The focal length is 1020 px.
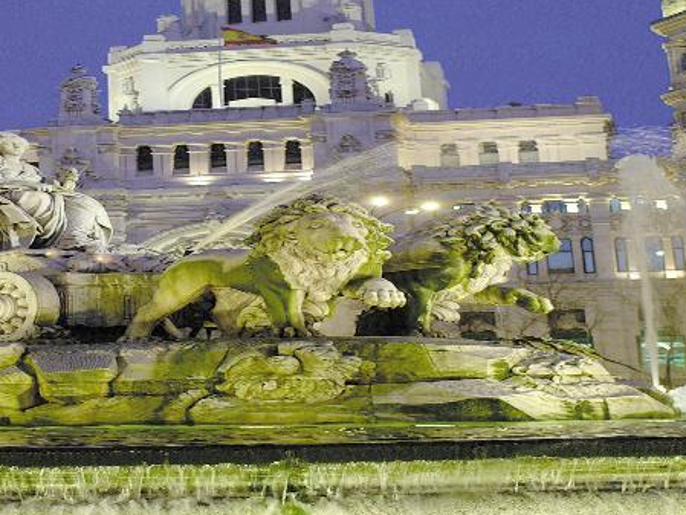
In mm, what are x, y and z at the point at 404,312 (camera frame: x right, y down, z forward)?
(682, 620, 11729)

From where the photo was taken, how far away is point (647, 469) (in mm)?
6758

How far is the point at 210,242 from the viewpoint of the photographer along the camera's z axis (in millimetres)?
17269

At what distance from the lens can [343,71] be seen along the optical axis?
61.6 m

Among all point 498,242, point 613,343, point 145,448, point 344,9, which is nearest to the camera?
point 145,448

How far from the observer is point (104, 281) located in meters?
11.6

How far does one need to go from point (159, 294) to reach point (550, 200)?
51890 millimetres

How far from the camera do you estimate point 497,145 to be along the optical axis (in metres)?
65.2

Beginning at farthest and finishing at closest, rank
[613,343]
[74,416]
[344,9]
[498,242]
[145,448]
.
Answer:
[344,9], [613,343], [498,242], [74,416], [145,448]

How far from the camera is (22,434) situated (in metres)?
8.36

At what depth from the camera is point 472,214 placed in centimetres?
1189

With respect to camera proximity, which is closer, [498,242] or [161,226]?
[498,242]

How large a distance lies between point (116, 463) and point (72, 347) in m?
4.14

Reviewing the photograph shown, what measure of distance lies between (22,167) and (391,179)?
46321 mm

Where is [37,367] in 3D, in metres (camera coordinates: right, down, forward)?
(-2.99, 1.08, 9.80)

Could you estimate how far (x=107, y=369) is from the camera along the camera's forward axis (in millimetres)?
9803

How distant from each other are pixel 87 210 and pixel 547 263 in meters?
48.3

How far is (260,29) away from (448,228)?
6782 centimetres

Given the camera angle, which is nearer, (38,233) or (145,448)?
(145,448)

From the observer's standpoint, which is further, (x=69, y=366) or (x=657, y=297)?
(x=657, y=297)

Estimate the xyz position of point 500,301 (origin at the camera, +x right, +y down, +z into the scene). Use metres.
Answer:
(1.86, 0.52, 12.41)

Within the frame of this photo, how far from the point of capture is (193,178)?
60630 millimetres

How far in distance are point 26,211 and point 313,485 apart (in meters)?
7.43
